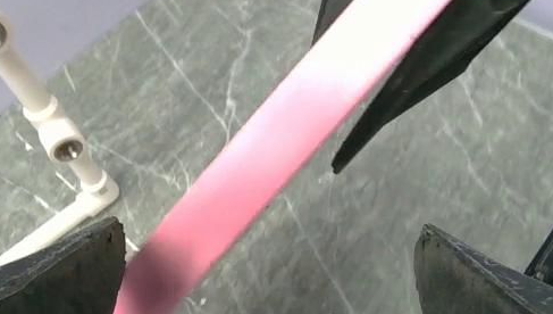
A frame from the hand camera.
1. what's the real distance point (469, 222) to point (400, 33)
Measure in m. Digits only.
0.48
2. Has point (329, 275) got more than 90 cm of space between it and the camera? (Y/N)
N.
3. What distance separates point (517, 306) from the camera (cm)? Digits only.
8
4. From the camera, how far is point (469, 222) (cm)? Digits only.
56
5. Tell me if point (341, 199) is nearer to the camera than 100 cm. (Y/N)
Y.
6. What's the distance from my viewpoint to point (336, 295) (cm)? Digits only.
54
